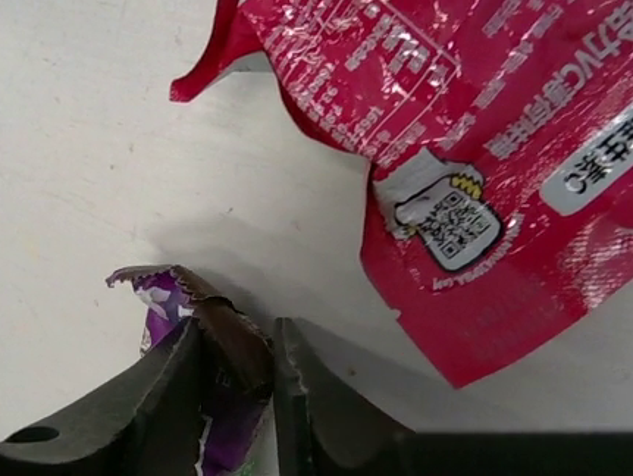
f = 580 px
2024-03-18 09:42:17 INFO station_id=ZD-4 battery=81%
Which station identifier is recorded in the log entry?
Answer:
ZD-4
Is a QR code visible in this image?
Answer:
Yes, it is.
is the camera less than 260 mm away from the dark brown candy pack at (221, 348)
Yes or no?
Answer:
yes
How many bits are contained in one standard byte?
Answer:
Eight bits
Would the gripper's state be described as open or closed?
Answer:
Closed on a wrapper
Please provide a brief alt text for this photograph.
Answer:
A crumpled purple and brown wrapper sits at a dark gripper beside a red printed packet on a pale surface.
